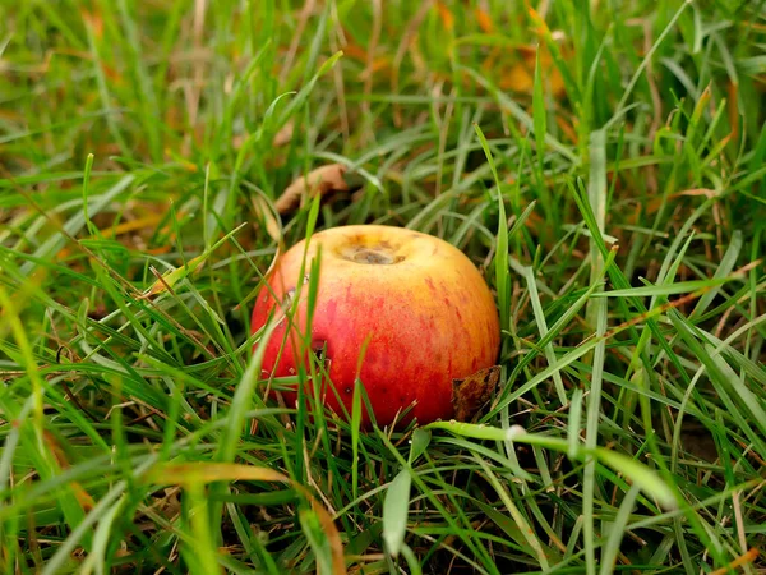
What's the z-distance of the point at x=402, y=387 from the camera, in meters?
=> Around 0.316 meters
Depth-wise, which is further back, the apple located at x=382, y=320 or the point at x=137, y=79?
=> The point at x=137, y=79
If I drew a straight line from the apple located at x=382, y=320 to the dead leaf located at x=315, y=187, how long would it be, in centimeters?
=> Around 9.0 centimeters
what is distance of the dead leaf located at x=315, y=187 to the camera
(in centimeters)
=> Around 39.1 centimeters
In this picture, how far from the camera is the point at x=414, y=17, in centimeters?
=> Around 48.6 centimeters
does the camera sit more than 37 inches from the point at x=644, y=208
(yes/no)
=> No
